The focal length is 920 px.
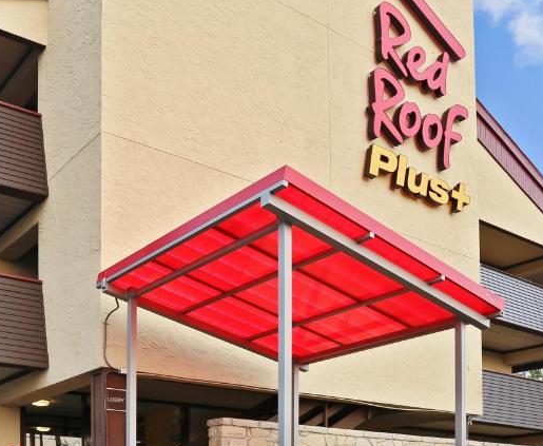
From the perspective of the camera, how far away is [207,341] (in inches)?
601

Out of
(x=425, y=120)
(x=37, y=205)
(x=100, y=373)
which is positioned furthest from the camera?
(x=425, y=120)

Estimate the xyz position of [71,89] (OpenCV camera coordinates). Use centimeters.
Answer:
(-340, -228, 1546)

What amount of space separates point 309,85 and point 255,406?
6.93 metres

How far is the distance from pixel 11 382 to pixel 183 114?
5728 millimetres

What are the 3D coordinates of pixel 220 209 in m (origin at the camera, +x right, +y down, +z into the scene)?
(-0.58, -0.16, 10.42)

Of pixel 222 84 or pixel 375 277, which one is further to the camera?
pixel 222 84

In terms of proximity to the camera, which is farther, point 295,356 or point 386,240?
point 295,356

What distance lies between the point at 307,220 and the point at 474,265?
1222cm

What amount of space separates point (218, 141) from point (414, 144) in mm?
6089

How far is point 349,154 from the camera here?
18881 millimetres

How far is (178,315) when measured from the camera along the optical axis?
13626 millimetres

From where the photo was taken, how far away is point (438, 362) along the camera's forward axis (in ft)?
66.4

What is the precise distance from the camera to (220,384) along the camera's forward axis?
15298 mm

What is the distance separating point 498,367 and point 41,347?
18.6 meters

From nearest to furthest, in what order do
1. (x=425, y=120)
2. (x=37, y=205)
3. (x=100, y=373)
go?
(x=100, y=373), (x=37, y=205), (x=425, y=120)

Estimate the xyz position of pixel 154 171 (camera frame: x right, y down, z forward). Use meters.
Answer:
(-1.91, -0.84, 14.93)

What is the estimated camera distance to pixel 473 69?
22907 mm

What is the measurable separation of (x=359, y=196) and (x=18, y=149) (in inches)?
271

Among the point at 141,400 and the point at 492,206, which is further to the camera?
the point at 492,206

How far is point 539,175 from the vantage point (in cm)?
2611

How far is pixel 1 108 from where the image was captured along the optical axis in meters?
16.1

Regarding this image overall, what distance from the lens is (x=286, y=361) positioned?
982cm
